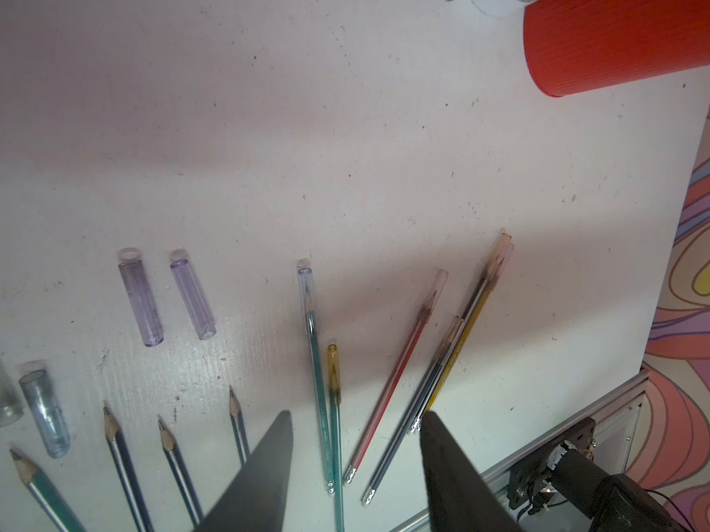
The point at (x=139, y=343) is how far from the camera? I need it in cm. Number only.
17.5
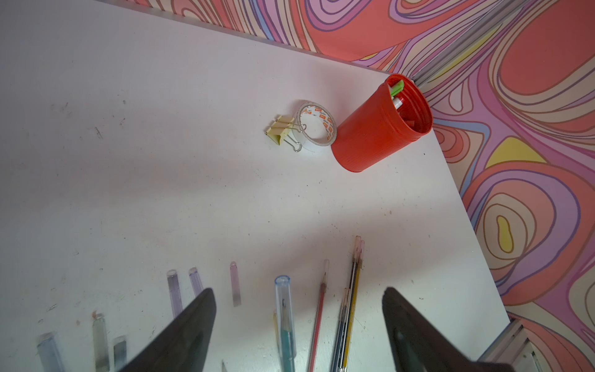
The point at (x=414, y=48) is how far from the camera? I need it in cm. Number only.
62.2
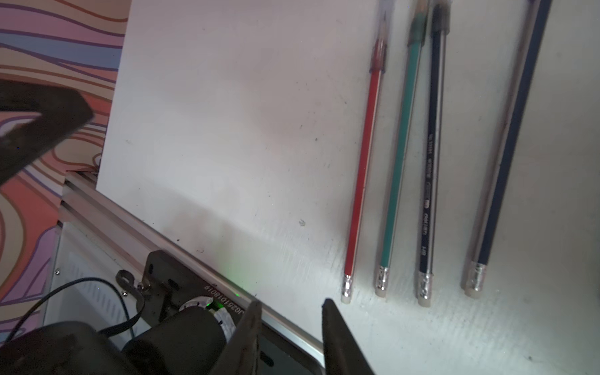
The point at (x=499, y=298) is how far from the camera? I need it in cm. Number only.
13.3
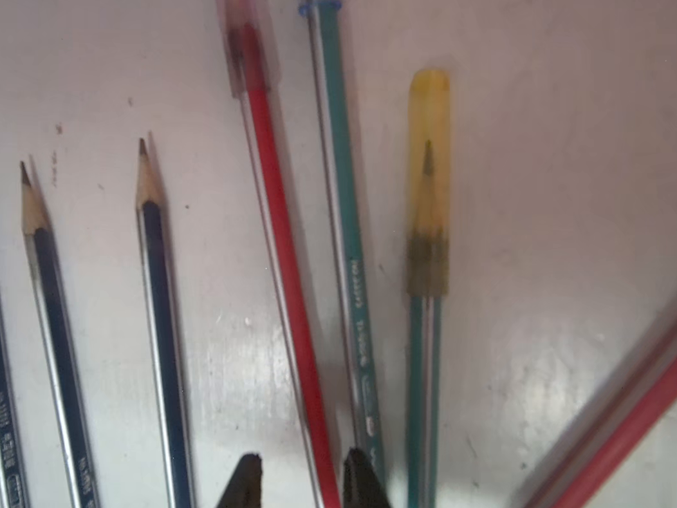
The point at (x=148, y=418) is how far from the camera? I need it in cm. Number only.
13.4
